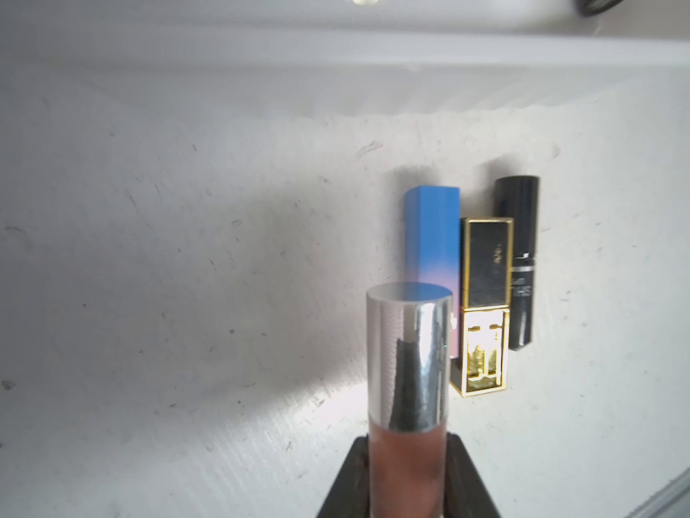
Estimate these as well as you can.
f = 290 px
**How far is pixel column 470, row 170 from me, looking through this camera?
1) 7 centimetres
2) 14 centimetres
3) 4 centimetres
4) 2 centimetres**
2)

**What's the z-distance of pixel column 239, row 410 from the camera?
1) 13 centimetres
2) 23 centimetres
3) 39 centimetres**
1)

**Quick one: depth of pixel column 476, row 95?
1) 13 centimetres
2) 114 centimetres
3) 27 centimetres
4) 56 centimetres**
1)

**Give an estimate of the distance between pixel column 472, row 116 and pixel column 586, row 481.
1) 23 centimetres
2) 43 centimetres**
1)

**the depth at pixel column 283, row 366?
1) 4 centimetres
2) 13 centimetres
3) 7 centimetres**
2)

**Looking at this photo, what's the depth of pixel column 518, row 427?
1) 3 centimetres
2) 1 centimetre
3) 15 centimetres
4) 7 centimetres**
3)

**What's the distance between pixel column 518, row 427 and pixel column 239, row 410?
1) 15 centimetres
2) 11 centimetres**
1)

